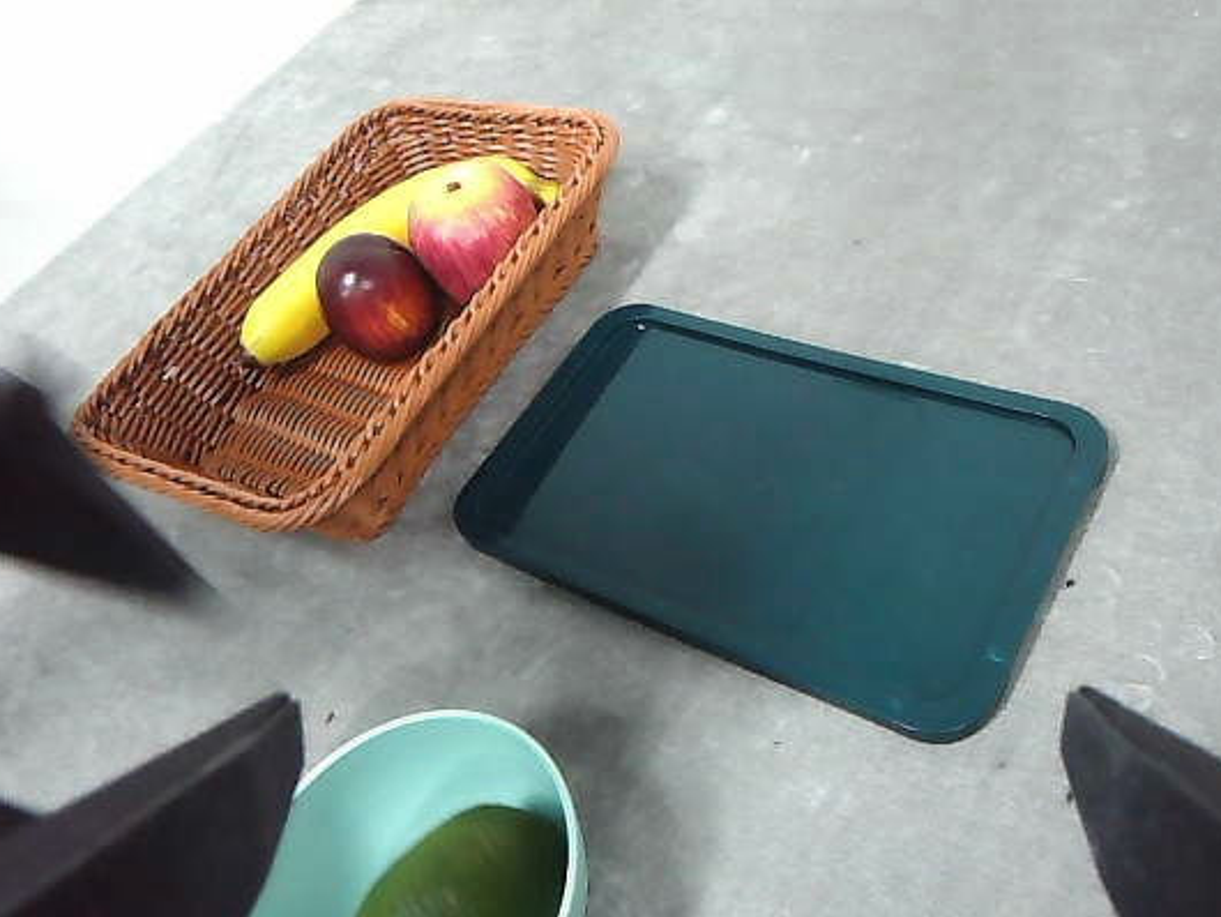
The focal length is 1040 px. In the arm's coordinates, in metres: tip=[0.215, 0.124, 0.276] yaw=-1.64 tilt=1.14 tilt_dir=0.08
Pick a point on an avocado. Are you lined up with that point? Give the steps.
Avocado: pixel (457, 913)
Where the gripper would land if lowered vertically: below the image
Error right in the image ≈ -0.139 m
Error up in the image ≈ 0.063 m
Image right, in the arm's axes = (cos(yaw), sin(yaw)) = (cos(-1.64), sin(-1.64)) = (-0.069, -0.998)
Image up, in the arm's axes = (-sin(yaw), cos(yaw)) = (0.998, -0.069)
Move = error right × image right + error up × image up = -0.139 × (-0.069, -0.998) + 0.063 × (0.998, -0.069) = (0.072, 0.134) m
Target = tip + move = (0.215, 0.124) + (0.072, 0.134) = (0.287, 0.258) m
Length of the move = √(0.072² + 0.134²) = 0.152 m
Lined up (within 0.02 m)? 0.152 ≥ 0.02, so no
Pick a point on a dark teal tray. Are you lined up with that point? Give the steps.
Dark teal tray: pixel (802, 512)
Where the gripper would land if lowered vertically: below the image
Error right in the image ≈ -0.019 m
Error up in the image ≈ 0.234 m
Image right, in the arm's axes = (cos(yaw), sin(yaw)) = (cos(-1.64), sin(-1.64)) = (-0.069, -0.998)
Image up, in the arm's axes = (-sin(yaw), cos(yaw)) = (0.998, -0.069)
Move = error right × image right + error up × image up = -0.019 × (-0.069, -0.998) + 0.234 × (0.998, -0.069) = (0.235, 0.003) m
Target = tip + move = (0.215, 0.124) + (0.235, 0.003) = (0.450, 0.127) m
Length of the move = √(0.235² + 0.003²) = 0.235 m
Lined up (within 0.02 m)? 0.235 ≥ 0.02, so no
